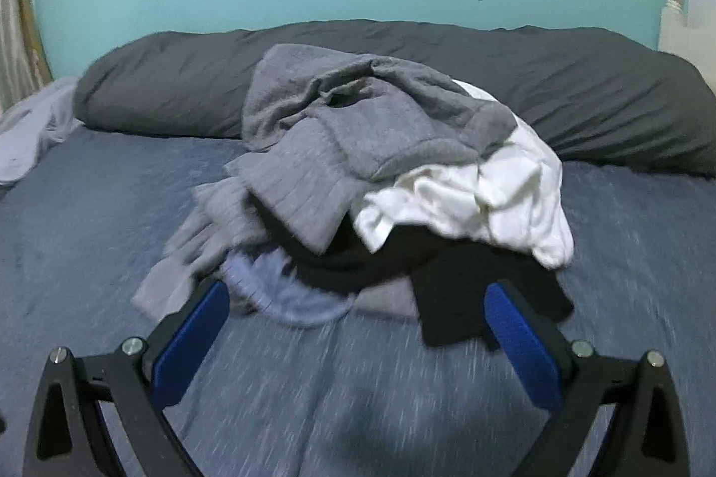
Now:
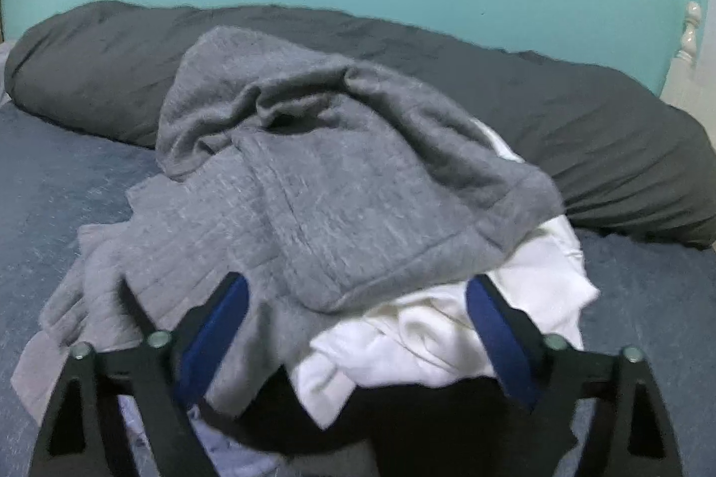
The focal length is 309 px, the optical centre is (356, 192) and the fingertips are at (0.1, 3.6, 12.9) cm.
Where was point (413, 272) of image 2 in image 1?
[413, 152]
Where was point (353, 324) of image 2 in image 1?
[389, 189]
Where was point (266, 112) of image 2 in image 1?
[326, 94]
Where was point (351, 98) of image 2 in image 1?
[377, 78]
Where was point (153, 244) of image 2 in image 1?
[269, 168]
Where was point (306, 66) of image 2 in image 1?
[347, 63]
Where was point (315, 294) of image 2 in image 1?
[366, 168]
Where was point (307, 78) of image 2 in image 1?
[350, 70]
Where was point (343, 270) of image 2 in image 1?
[378, 154]
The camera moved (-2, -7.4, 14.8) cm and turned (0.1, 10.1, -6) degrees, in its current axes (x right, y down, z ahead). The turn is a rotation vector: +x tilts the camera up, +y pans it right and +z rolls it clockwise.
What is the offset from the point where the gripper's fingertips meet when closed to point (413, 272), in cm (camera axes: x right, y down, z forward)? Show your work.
Same point in image 1: (413, 152)
Lens distortion: small
Corrected for the turn = (413, 152) rotated by (-0.1, -10.1, 6) degrees = (362, 156)
Disparity in y = 156 - 272 = -116 px
Pixels from centre = 156 - 192 = -36 px
Depth = (focal length * move down - pixels from centre * move ahead) / disparity = (309 * (-7.4) - (-36) * 14.8) / (-116) = (-2286.6 - (-532.8)) / (-116) = -1753.8 / (-116) = 15.1 cm
Right of the camera ~ 2.9 cm
Down from the camera ~ 4.1 cm
Offset = (right, down, depth) - fingertips = (2.9, 4.1, 15.1) - (0.1, 3.6, 12.9) = (2.8, 0.5, 2.2) cm
Is that point where the fingertips would close? no
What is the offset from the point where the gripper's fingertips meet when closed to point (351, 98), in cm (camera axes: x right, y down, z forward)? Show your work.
Same point in image 1: (377, 78)
Lens distortion: too large to triangulate
Depth by eye ~ 22.9 cm
Right of the camera ~ -0.4 cm
Down from the camera ~ -7.2 cm
Offset = (right, down, depth) - fingertips = (-0.4, -7.2, 22.9) - (0.1, 3.6, 12.9) = (-0.5, -10.8, 10.0) cm
Is that point where the fingertips would close? no
